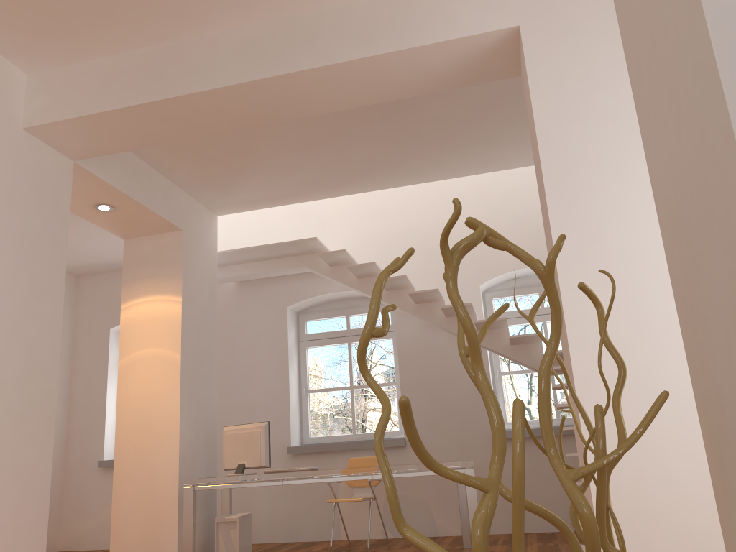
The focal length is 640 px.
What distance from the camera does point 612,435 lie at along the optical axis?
2805 millimetres

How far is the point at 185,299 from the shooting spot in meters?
5.88

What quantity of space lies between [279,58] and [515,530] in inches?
140

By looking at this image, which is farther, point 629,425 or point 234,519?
point 234,519

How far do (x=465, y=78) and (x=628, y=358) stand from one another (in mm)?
1962

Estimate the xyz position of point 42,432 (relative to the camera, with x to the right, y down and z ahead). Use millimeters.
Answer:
(-2017, 970, 3953)

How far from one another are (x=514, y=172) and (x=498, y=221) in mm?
620

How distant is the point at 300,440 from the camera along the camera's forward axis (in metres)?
7.52

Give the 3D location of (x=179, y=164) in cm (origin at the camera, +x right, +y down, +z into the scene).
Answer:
(-166, -98, 560)

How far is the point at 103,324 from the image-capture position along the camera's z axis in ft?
26.9

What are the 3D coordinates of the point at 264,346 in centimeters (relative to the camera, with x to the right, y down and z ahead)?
(-123, 83, 758)

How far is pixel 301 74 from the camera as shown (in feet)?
12.3

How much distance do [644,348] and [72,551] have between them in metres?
7.17

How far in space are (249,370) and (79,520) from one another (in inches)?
107

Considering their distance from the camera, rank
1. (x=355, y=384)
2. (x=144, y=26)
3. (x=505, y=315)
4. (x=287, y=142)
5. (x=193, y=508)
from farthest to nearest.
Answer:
1. (x=355, y=384)
2. (x=505, y=315)
3. (x=287, y=142)
4. (x=193, y=508)
5. (x=144, y=26)

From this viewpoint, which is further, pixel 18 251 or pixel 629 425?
pixel 18 251

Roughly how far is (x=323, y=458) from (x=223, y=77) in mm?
4585

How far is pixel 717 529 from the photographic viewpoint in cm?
262

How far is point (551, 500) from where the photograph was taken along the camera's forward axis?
6.40m

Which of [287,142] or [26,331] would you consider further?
[287,142]

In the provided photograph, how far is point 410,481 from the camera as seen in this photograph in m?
6.78

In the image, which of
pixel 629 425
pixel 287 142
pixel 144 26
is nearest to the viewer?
pixel 629 425

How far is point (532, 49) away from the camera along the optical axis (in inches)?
133
